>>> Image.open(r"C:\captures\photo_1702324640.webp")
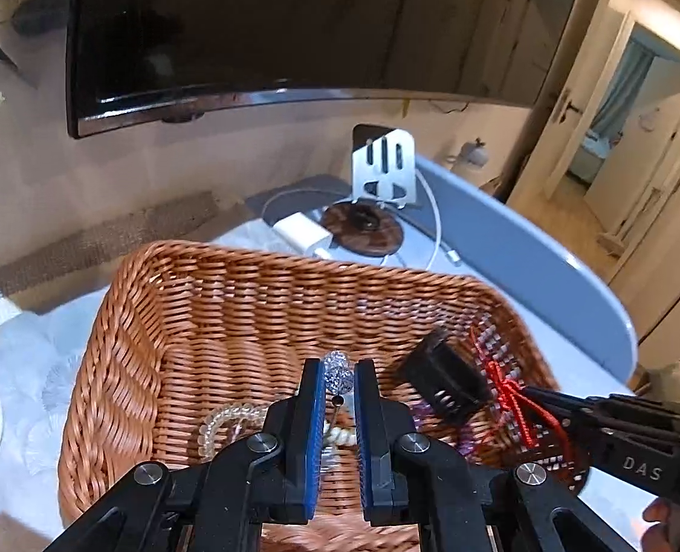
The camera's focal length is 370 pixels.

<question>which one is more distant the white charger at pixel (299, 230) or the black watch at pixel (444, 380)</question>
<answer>white charger</answer>
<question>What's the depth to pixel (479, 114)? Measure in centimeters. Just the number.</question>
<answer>80.3</answer>
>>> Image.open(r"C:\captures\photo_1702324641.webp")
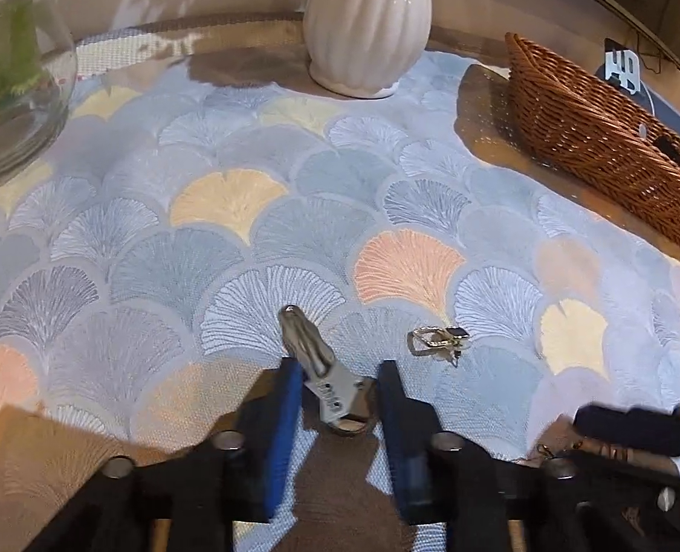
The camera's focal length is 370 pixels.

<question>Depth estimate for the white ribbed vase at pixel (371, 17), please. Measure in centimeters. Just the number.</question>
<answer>19.9</answer>
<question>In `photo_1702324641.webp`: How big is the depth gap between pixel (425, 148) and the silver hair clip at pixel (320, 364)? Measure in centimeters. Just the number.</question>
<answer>10.1</answer>
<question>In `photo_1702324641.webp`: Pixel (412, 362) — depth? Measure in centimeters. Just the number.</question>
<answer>14.0</answer>
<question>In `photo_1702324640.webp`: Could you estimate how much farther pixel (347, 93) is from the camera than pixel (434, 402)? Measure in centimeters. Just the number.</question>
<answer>3.4</answer>
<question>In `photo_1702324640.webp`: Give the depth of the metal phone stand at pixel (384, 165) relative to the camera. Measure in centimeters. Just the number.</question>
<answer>36.4</answer>
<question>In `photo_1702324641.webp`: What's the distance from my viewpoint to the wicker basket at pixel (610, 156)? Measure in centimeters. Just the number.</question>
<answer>21.0</answer>
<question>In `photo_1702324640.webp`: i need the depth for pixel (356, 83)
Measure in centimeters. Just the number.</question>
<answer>25.3</answer>
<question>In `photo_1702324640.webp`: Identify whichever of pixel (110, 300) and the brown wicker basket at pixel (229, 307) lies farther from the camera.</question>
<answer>brown wicker basket at pixel (229, 307)</answer>
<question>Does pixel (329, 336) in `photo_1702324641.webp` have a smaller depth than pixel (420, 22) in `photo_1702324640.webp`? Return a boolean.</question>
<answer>true</answer>
